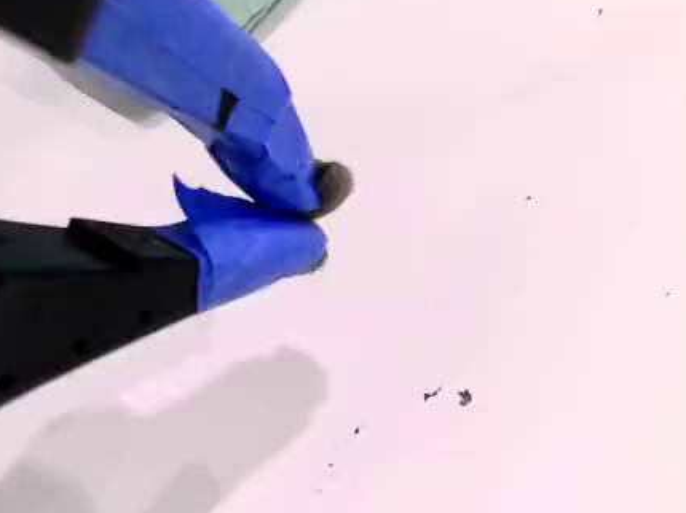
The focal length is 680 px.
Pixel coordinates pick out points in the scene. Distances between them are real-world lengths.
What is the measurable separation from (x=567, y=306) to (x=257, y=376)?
77mm

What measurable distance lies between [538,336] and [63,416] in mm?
112

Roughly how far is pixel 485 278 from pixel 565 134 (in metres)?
0.06

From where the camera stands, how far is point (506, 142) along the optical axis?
7.66 inches

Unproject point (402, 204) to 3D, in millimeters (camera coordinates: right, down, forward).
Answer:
(17, -16, 187)

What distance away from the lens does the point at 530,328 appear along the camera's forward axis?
0.535 ft

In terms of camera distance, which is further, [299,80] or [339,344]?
[299,80]

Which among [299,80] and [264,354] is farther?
[299,80]

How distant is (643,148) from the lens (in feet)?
0.62

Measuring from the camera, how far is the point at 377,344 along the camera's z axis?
0.542 ft

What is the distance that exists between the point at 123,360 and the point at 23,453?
29mm

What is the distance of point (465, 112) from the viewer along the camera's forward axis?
0.665ft

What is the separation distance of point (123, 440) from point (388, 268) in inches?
2.98

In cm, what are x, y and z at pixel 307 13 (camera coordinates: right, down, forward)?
(-1.2, -9.1, 23.4)

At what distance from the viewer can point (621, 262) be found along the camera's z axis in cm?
17.0

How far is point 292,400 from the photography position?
0.526ft

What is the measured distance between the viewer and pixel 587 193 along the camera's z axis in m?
0.18

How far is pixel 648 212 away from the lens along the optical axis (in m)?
0.18

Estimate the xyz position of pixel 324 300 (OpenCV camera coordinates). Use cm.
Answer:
(-0.5, 1.2, 17.4)

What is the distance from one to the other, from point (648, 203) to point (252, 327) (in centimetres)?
10.9
